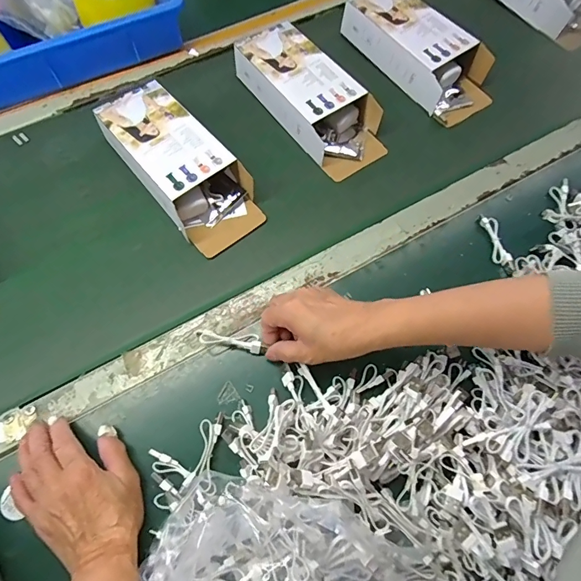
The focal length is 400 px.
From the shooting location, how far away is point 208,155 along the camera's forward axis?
0.497 m

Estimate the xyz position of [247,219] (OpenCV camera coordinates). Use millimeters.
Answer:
(-56, -91, 519)

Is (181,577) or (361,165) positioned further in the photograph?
(361,165)

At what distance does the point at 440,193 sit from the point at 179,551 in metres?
0.482

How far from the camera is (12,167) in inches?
22.08

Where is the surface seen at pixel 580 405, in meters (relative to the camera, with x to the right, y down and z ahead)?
(0.257, 0.102, 0.356)

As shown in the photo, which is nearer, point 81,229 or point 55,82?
point 81,229

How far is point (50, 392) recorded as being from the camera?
0.429 metres

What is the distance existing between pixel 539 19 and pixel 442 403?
2.132 feet

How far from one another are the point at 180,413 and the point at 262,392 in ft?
0.282

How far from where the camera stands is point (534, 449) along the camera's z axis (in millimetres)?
358

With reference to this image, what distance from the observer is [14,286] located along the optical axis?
0.486 meters

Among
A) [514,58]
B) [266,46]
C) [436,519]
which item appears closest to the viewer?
[436,519]

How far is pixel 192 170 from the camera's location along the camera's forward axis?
49.1 centimetres

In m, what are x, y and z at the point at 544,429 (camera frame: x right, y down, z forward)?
(0.221, 0.121, 0.347)

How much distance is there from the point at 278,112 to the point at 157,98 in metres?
0.165

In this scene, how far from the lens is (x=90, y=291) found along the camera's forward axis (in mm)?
499

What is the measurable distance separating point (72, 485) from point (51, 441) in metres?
0.052

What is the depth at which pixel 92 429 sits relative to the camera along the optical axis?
409mm

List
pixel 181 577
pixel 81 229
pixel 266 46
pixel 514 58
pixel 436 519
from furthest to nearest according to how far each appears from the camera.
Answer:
pixel 514 58 > pixel 266 46 > pixel 81 229 > pixel 436 519 > pixel 181 577

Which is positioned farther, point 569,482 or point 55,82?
point 55,82

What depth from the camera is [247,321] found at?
45.6 centimetres

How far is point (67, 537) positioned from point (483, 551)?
13.67 inches
